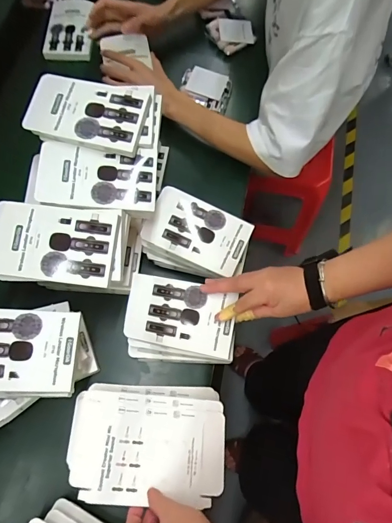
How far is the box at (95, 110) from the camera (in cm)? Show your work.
Edge pixels: (30, 100), (145, 123)
True size ≈ 17.3 cm
Size in the image = √((145 - 30)² + (123 - 100)²) = 117 px
Focal length ≈ 360 px
Distance = focal length × true size / size in the image = 360 × 17.3 / 117 = 53.2 cm
